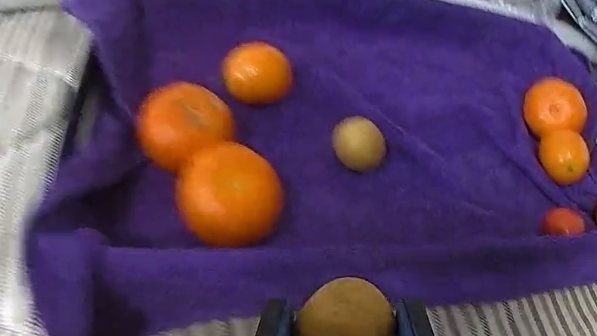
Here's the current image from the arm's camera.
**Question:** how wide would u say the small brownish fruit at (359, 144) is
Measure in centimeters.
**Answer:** Approximately 2.4 cm.

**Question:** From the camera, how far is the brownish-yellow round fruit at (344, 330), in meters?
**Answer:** Approximately 0.111 m.

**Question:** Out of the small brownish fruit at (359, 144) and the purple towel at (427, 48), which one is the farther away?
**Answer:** The purple towel.

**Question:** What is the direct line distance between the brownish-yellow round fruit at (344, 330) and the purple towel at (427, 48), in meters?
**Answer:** Approximately 0.250 m.

